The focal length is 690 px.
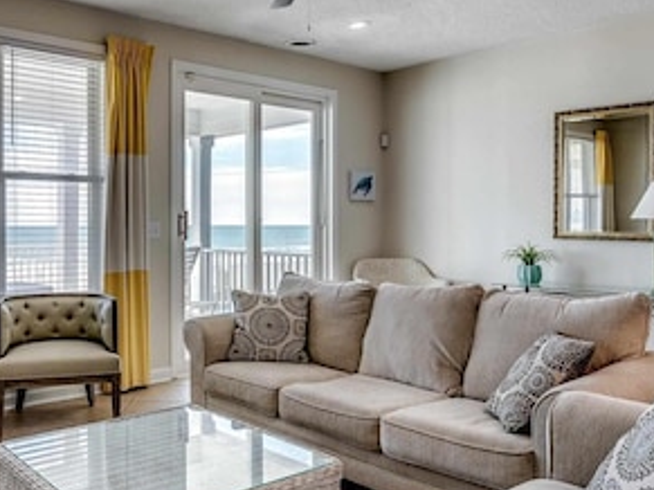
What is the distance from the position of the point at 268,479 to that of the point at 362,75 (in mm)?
4828

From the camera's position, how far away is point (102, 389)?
165 inches

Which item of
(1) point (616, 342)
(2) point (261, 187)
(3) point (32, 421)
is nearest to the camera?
(1) point (616, 342)

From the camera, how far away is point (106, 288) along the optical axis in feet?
14.3

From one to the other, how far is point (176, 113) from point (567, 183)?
9.52ft

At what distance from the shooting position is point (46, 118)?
413 cm

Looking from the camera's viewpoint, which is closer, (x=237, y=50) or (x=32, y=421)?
(x=32, y=421)

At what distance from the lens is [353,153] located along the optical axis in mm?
6242

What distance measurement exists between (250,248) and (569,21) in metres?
2.82

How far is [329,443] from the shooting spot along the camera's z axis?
308 centimetres

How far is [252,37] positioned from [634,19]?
2.61 m

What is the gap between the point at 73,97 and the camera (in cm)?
427

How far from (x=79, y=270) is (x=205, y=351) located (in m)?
1.32

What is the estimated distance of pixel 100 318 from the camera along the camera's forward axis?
3897 mm

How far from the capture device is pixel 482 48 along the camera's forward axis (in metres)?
5.79

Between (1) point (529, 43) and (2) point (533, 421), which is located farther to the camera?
(1) point (529, 43)

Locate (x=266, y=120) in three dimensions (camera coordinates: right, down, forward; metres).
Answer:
(-0.52, -1.03, 5.58)

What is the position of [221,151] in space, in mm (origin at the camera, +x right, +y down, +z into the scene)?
(-860, -749, 5389)

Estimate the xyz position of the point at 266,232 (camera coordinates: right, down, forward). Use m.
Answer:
(-0.52, -0.11, 5.63)

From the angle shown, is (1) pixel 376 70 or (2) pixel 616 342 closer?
(2) pixel 616 342

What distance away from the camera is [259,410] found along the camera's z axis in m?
3.31

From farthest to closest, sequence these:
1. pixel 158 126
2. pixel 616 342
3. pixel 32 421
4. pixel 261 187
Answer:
pixel 261 187 → pixel 158 126 → pixel 32 421 → pixel 616 342

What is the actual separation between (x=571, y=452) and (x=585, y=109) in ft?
12.0
